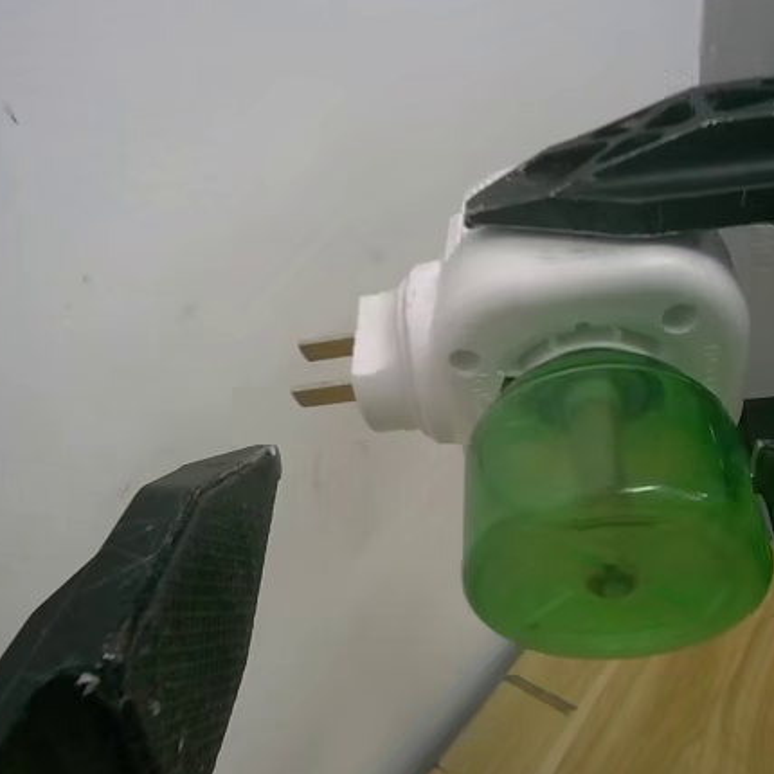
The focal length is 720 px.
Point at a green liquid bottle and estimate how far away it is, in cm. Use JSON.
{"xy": [616, 508], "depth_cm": 8.6}
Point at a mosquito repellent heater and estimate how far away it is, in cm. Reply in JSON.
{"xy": [582, 319], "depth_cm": 10.1}
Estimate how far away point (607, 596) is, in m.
0.095
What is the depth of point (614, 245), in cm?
9.9
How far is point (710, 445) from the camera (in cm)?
9.4
